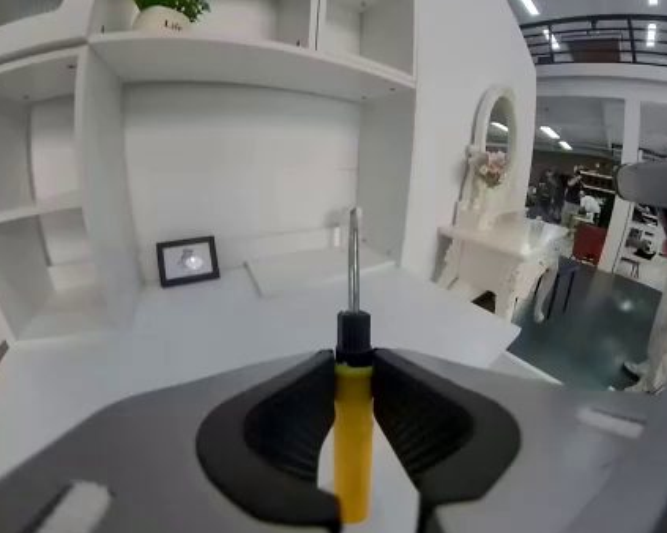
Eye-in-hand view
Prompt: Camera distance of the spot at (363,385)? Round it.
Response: 11 cm.

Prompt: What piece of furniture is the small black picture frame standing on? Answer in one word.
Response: Desk

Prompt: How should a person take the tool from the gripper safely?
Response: By its handle, keeping clear of the tip.

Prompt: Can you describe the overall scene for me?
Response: A gripper is holding a tool with a yellow handle and a metal shaft in front of a white desk with built-in shelves. The desk is mostly bare apart from a small framed picture and a flat white panel, and a potted plant sits on the shelf above. To the right there is an ornate white vanity with a mirror and flowers, and people are visible in a large indoor space beyond.

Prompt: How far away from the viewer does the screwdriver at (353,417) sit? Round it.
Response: 11 cm.

